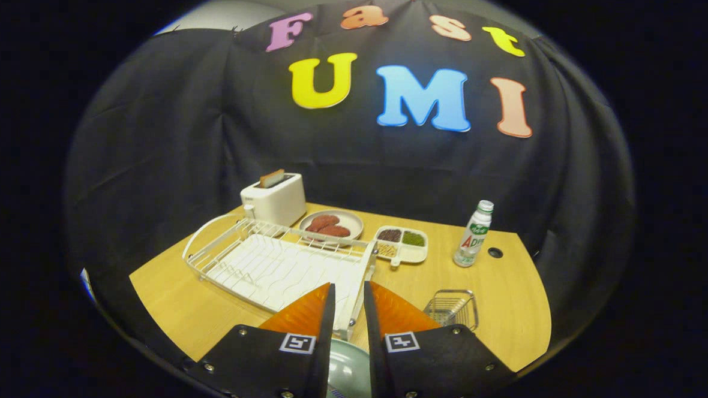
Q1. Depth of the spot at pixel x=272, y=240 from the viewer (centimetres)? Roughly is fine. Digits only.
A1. 52

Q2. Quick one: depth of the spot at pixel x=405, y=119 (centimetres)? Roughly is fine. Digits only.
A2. 65

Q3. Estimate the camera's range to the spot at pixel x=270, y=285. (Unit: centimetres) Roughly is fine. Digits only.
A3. 36

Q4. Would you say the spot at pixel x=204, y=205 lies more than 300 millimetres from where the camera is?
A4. Yes

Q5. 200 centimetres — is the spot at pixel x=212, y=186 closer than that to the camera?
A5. Yes

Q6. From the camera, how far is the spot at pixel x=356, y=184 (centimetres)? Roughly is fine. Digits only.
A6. 80

